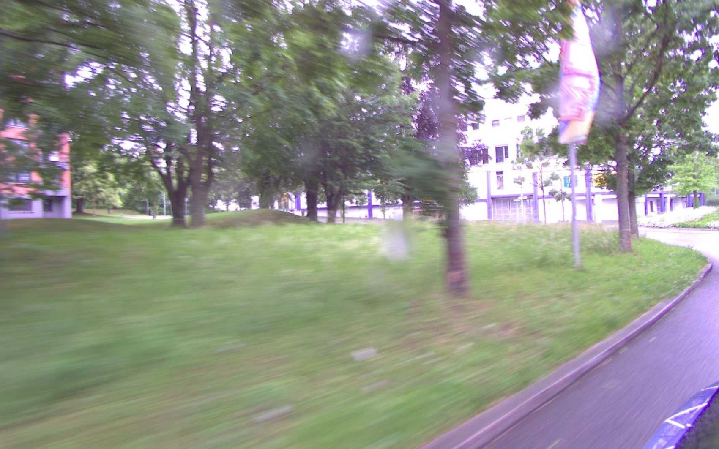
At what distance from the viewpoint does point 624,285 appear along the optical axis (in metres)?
7.67

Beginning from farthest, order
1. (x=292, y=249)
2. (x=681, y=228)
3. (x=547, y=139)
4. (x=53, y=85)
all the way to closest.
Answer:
(x=681, y=228) → (x=547, y=139) → (x=292, y=249) → (x=53, y=85)

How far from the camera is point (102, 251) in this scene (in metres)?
8.37

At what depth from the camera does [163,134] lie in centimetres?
1400

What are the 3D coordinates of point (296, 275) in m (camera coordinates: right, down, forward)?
(-1.01, 0.79, 6.73)

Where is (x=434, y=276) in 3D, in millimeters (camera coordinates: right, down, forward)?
(1223, 819, 6981)

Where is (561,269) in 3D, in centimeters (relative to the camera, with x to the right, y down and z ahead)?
(425, 92, 908)

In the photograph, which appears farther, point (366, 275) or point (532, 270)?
point (532, 270)

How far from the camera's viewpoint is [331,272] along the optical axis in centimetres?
688

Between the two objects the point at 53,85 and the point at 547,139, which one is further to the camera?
the point at 547,139

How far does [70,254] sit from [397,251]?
22.3 feet

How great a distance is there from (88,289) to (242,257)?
2983 mm

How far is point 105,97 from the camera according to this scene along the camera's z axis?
6695 mm

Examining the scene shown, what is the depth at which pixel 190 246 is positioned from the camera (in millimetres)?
9331

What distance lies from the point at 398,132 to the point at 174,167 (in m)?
21.9

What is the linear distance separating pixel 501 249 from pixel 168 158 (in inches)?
834

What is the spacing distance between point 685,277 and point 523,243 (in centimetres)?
306

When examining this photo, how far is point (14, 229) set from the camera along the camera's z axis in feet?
43.2

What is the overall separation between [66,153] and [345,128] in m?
14.0

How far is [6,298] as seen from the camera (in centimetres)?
529

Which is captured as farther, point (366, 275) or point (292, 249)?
point (292, 249)

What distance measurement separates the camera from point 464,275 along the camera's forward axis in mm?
6718

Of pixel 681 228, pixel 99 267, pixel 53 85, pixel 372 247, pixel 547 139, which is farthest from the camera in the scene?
pixel 681 228
